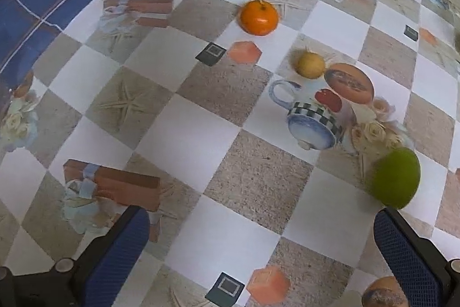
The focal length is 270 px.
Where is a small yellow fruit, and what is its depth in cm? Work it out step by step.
Position in the image: (309, 65)
Edges: (297, 61), (324, 70)
Apparent span = √((324 - 297)² + (70 - 61)²) = 28 px
Real span ≈ 2.6 cm
Distance = focal length × real span / apparent span = 270 × 2.6 / 28 = 25.1 cm
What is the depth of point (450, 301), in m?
0.048
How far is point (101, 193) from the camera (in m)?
0.185
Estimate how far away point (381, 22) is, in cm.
28.8
